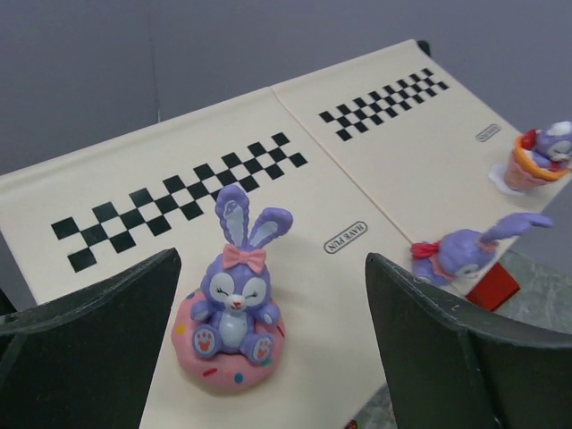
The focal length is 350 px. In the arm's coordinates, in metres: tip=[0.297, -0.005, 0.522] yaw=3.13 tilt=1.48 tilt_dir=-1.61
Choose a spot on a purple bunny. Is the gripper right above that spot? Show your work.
Purple bunny: at (235, 285)
Going straight down, the gripper lands at: (255, 288)
Error right in the picture ≈ -0.010 m
Error up in the picture ≈ 0.001 m
Picture right, in the arm's axes = (cos(yaw), sin(yaw)) = (cos(3.13), sin(3.13)) = (-1.000, 0.012)
Picture up, in the arm's axes = (-sin(yaw), cos(yaw)) = (-0.012, -1.000)
Move = error right * picture right + error up * picture up = -0.010 * (-1.000, 0.012) + 0.001 * (-0.012, -1.000) = (0.010, -0.001) m
New position = tip + move = (0.297, -0.005) + (0.010, -0.001) = (0.307, -0.006) m
Distance to move = sqrt(0.010^2 + (-0.001)^2) = 0.010 m
Lined up (within 0.02 m)? 0.010 < 0.02, so yes
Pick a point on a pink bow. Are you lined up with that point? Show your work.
Pink bow: at (233, 256)
Going straight down, the gripper lands at: (255, 288)
Error right in the picture ≈ -0.013 m
Error up in the picture ≈ 0.012 m
Picture right, in the arm's axes = (cos(yaw), sin(yaw)) = (cos(3.13), sin(3.13)) = (-1.000, 0.012)
Picture up, in the arm's axes = (-sin(yaw), cos(yaw)) = (-0.012, -1.000)
Move = error right * picture right + error up * picture up = -0.013 * (-1.000, 0.012) + 0.012 * (-0.012, -1.000) = (0.013, -0.012) m
New position = tip + move = (0.297, -0.005) + (0.013, -0.012) = (0.310, -0.017) m
Distance to move = sqrt(0.013^2 + (-0.012)^2) = 0.018 m
Lined up (within 0.02 m)? 0.018 < 0.02, so yes
